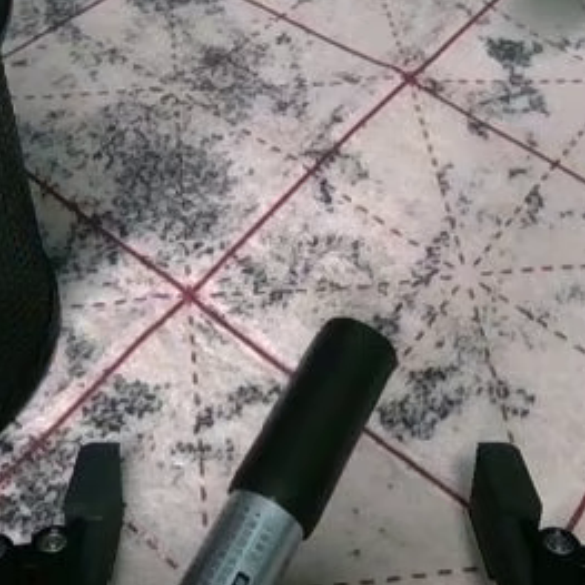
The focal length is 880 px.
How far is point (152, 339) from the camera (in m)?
0.20
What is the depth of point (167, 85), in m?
0.26
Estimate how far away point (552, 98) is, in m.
0.27
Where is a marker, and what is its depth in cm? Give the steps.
Position in the image: (290, 472)
Edge pixels: (229, 486), (309, 529)
Span in the image = √((309 − 229)² + (529 − 486)²) = 91 px
Real span ≈ 1.8 cm
Distance = focal length × real span ÷ span in the image = 880 × 1.8 ÷ 91 = 17.4 cm
